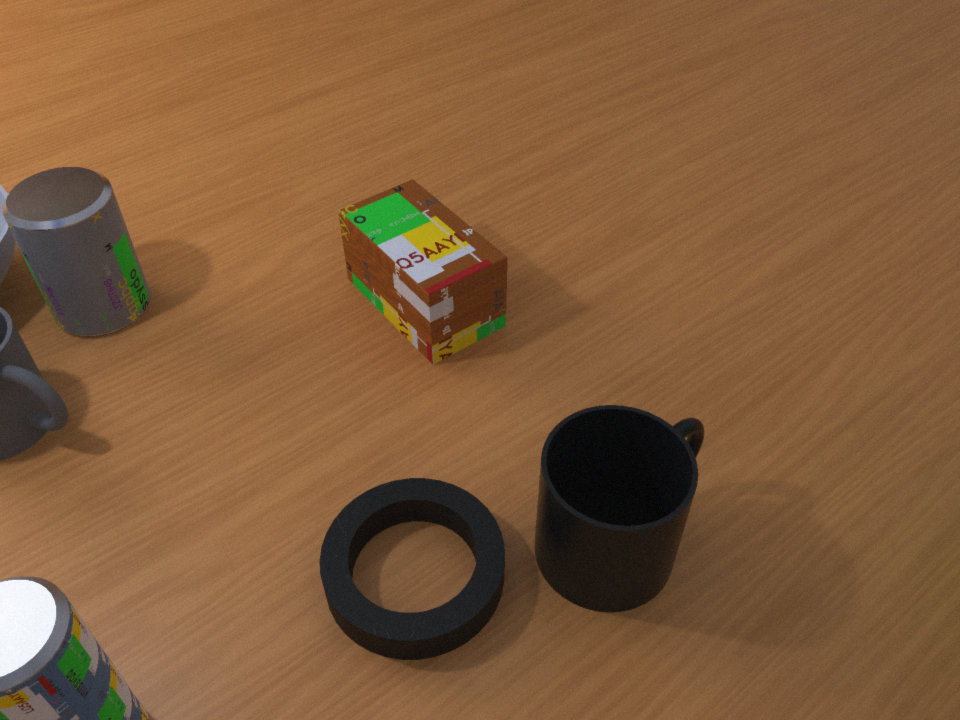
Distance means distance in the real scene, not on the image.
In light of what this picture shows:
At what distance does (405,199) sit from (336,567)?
0.985ft

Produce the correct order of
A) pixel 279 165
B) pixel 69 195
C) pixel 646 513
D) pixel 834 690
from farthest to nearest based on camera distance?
1. pixel 279 165
2. pixel 69 195
3. pixel 646 513
4. pixel 834 690

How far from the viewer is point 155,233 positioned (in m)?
0.762

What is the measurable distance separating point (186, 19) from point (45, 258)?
0.557m

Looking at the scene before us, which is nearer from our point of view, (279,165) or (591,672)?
(591,672)

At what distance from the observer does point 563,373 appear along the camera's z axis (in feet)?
2.115

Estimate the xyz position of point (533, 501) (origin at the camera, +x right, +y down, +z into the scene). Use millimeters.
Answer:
(35, 92, 566)

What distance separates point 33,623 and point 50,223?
1.069ft

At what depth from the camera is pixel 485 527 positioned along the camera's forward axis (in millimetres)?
524

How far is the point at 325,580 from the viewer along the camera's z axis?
1.640 feet

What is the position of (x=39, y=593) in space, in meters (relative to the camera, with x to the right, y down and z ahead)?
(-0.189, 0.100, 0.373)

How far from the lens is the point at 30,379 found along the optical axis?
54.8 centimetres

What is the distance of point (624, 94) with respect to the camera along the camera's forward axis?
0.925 metres

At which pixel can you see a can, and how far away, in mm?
[78,249], 613 mm

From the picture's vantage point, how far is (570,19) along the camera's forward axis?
1048 mm

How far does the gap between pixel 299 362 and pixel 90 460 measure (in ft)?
0.518

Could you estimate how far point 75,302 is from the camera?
0.643 m

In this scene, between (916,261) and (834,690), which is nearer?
(834,690)

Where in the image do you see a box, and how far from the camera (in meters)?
(425, 269), 0.618 meters
